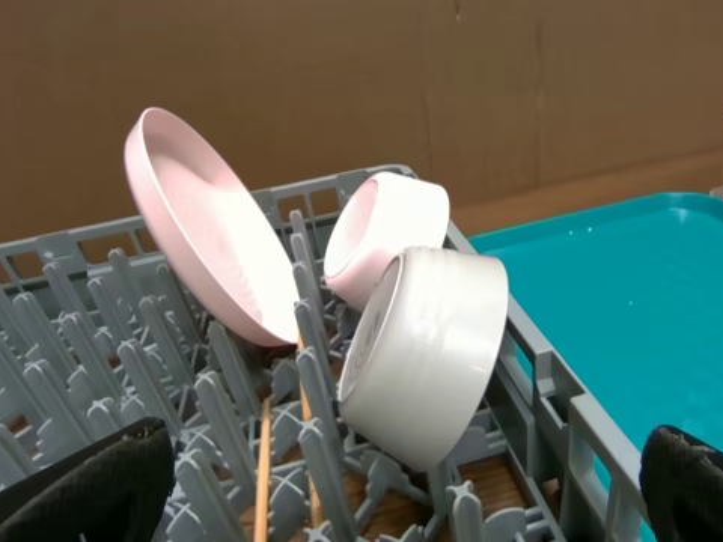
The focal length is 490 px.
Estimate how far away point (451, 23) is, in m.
0.54
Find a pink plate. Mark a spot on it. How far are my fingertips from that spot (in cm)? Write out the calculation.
Where the fingertips would meet: pixel (405, 445), depth ≈ 9.5 cm
Pink plate: pixel (216, 235), depth ≈ 37.1 cm
Ahead = object depth − fingertip depth = 37.1 − 9.5 = 27.6 cm
Right of the fingertips ≈ -14.7 cm
Down from the fingertips ≈ -6.2 cm
Total distance = √(ahead² + right² + down²) = √(27.6² + (-14.7)² + (-6.2)²) = 31.9 cm
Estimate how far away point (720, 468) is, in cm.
7.4
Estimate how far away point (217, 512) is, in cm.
21.6
